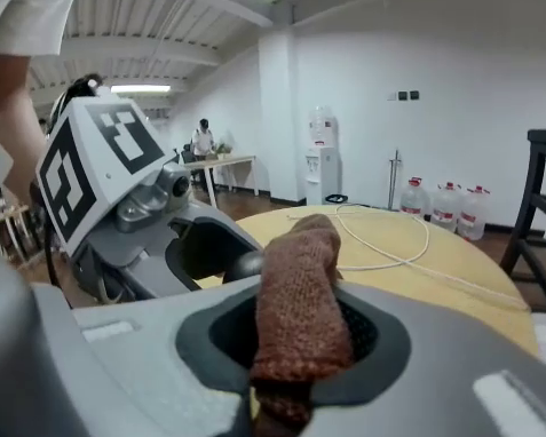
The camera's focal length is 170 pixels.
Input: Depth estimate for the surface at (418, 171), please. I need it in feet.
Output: 4.2 ft
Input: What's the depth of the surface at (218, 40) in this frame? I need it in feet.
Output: 6.7 ft
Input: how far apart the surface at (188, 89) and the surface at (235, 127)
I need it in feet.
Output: 7.4 ft
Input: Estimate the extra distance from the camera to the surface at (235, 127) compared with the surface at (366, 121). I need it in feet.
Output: 4.5 ft
